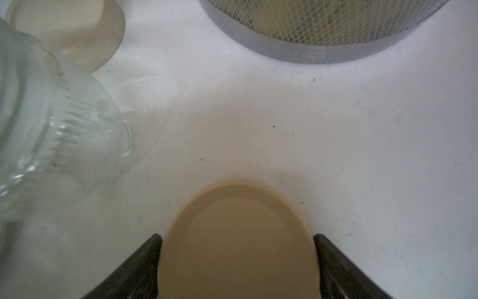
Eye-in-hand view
Prompt: what's the side-to-side gap from the fingers to the ribbed empty jar at (51, 124)
Measure in centimeters.
Response: left 7.3

Prompt: In the end effector frame, what up/down move lines me up with the ribbed empty jar at (51, 124)? Measure in centimeters.
Response: up 6.7

